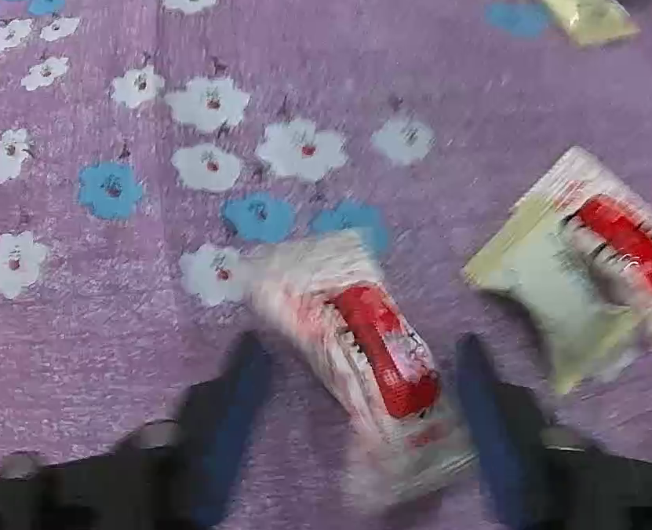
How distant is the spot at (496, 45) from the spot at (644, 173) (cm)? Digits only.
8.2

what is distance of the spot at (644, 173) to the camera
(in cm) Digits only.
16.0

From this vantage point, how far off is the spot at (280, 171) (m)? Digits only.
0.147

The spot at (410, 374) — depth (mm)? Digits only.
110

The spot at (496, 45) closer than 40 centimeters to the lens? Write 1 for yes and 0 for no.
1

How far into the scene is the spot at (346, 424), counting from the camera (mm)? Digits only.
122

